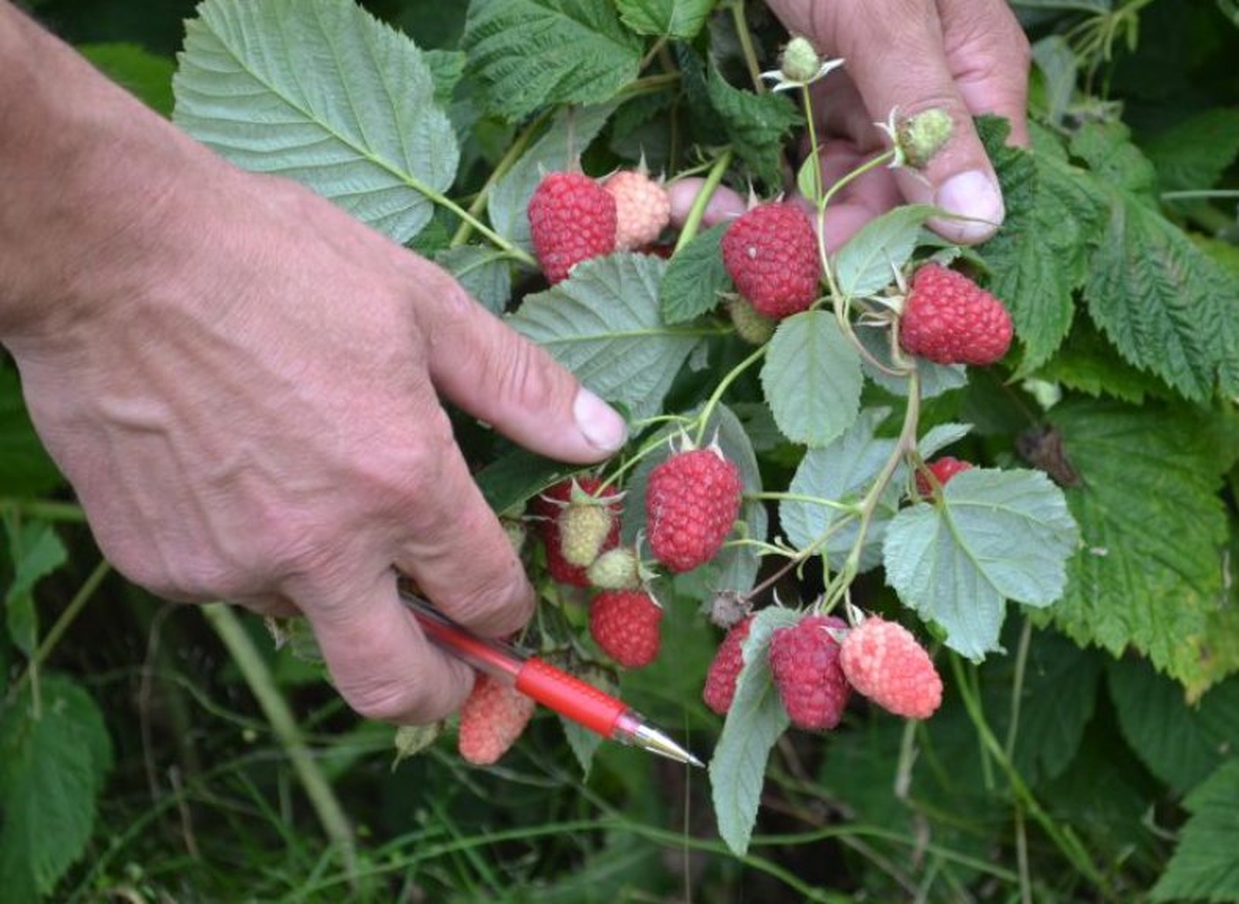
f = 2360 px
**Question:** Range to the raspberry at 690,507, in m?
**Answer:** 0.551 m

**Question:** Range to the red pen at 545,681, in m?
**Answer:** 0.602 m

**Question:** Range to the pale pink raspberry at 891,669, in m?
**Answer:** 0.542 m

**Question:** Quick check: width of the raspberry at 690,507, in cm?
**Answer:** 2.2 cm

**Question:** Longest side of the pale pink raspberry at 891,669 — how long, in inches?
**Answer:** 1.0 in

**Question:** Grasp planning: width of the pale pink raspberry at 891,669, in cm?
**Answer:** 1.7 cm

